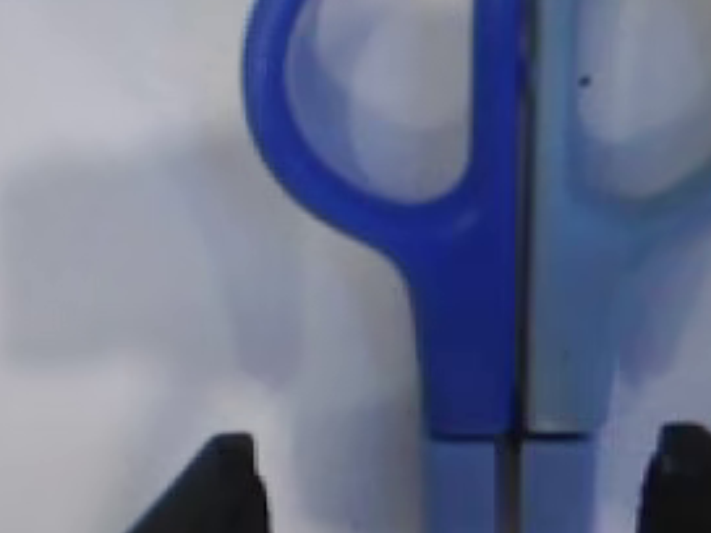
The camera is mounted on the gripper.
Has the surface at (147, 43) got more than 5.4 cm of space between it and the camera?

Yep

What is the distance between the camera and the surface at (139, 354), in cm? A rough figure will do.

It's 14 cm away.

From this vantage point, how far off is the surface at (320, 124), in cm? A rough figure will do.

The depth is 13 cm.

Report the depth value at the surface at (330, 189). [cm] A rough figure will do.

13 cm.

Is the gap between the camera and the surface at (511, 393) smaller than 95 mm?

Nope

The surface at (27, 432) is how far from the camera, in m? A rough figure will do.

Its depth is about 0.15 m.

